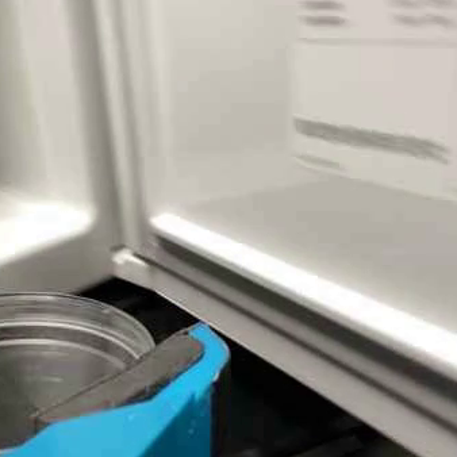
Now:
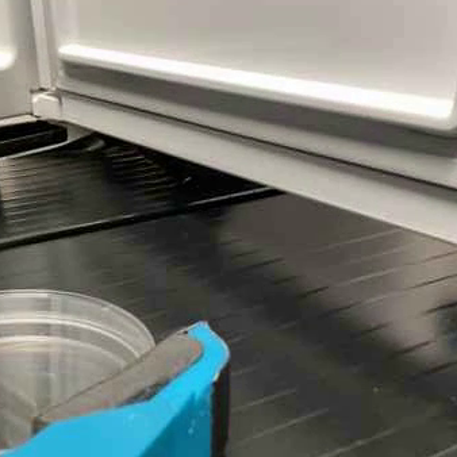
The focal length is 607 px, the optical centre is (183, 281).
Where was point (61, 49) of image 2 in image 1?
[154, 220]
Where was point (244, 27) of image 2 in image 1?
out of view
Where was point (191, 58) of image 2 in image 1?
[355, 287]
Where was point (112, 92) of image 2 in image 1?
[225, 287]
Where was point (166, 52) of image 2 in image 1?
[312, 265]
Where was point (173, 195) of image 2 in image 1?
[306, 410]
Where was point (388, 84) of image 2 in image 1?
out of view
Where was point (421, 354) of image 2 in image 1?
out of view
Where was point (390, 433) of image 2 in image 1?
out of view
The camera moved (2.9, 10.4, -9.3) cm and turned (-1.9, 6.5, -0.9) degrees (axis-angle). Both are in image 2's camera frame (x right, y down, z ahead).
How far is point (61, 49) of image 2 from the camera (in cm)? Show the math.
Match in image 1: (154, 220)
Lens distortion: small
Corrected for the turn = (154, 220) rotated by (1.9, -6.5, 0.9) degrees = (85, 198)
Shift in y = 198 - 49 = 149 px
Pixels from centre = 198 - 281 = -83 px
Depth = (focal length × move down - pixels from centre × move ahead) / shift = (607 × 10.4 - (-83) × (-9.3)) / 149 = (6312.8 - 771.9) / 149 = 5540.9 / 149 = 37.2 cm
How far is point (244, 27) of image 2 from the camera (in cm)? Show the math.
Match in image 1: out of view, so can't triangulate
Depth ≈ 26.5 cm
